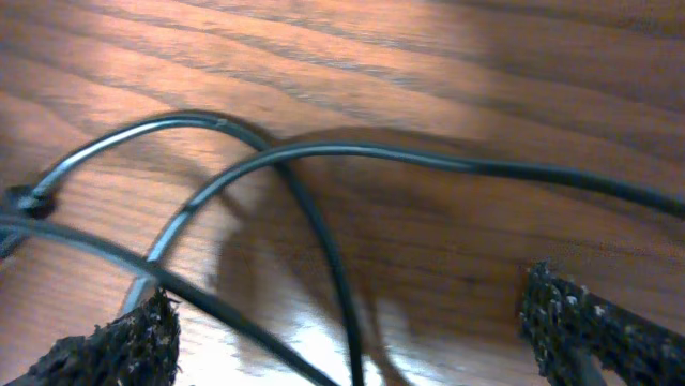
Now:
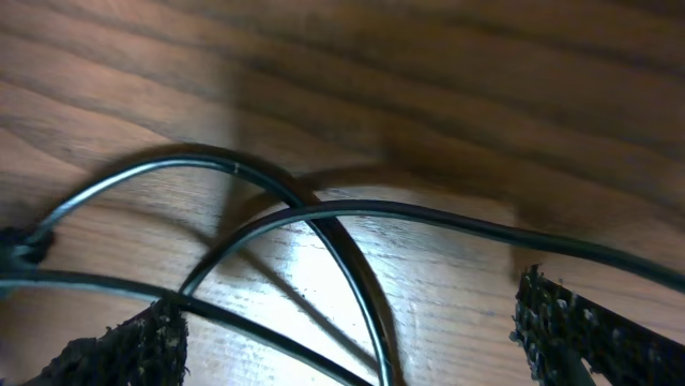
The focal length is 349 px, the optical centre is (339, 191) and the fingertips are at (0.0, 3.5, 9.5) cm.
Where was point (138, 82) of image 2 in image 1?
[154, 61]
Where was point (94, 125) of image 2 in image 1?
[115, 100]
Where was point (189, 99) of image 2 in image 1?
[193, 73]
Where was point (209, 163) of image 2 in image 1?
[197, 121]
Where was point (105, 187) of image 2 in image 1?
[107, 145]
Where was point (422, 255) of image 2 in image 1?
[396, 211]
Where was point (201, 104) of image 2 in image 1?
[202, 76]
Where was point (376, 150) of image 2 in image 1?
[347, 106]
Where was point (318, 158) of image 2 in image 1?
[297, 117]
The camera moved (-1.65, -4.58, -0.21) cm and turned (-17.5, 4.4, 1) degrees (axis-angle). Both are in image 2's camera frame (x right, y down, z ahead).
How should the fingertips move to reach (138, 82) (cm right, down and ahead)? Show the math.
Match in image 1: (154, 61)
Lens distortion: small
With the camera's turn undone = (154, 61) rotated by (17.5, -4.4, -1) degrees = (73, -88)
Shift in y = -88 - 82 = -170 px
Pixels from centre = -88 - 191 = -279 px
Depth = (focal length * move down - pixels from centre * move ahead) / shift = (349 * (-4.58) - (-279) * (-0.21)) / (-170) = (-1598.42 - 58.59) / (-170) = -1657.01 / (-170) = 9.7 cm
Right of the camera = (x - centre x) * depth / focal length = (138 - 339) * 9.7 / 349 = -5.6 cm
Down from the camera = (y - centre y) * depth / focal length = (82 - 191) * 9.7 / 349 = -3.0 cm
From the fingertips = (right, down, depth) - fingertips = (-5.6, -3.0, 9.7) - (0.0, 3.5, 9.5) = (-5.6, -6.5, 0.2) cm
Is that point where the fingertips would close? no
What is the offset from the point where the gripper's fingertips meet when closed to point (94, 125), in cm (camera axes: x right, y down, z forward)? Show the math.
Match in image 1: (115, 100)
Lens distortion: small
With the camera's turn undone = (115, 100) rotated by (17.5, -4.4, -1) degrees = (35, -33)
Shift in y = -33 - 125 = -158 px
Pixels from centre = -33 - 191 = -224 px
Depth = (focal length * move down - pixels from centre * move ahead) / shift = (349 * (-4.58) - (-224) * (-0.21)) / (-158) = (-1598.42 - 47.04) / (-158) = -1645.46 / (-158) = 10.4 cm
Right of the camera = (x - centre x) * depth / focal length = (94 - 339) * 10.4 / 349 = -7.3 cm
Down from the camera = (y - centre y) * depth / focal length = (125 - 191) * 10.4 / 349 = -2.0 cm
From the fingertips = (right, down, depth) - fingertips = (-7.3, -2.0, 10.4) - (0.0, 3.5, 9.5) = (-7.3, -5.5, 0.9) cm
Is that point where the fingertips would close? no
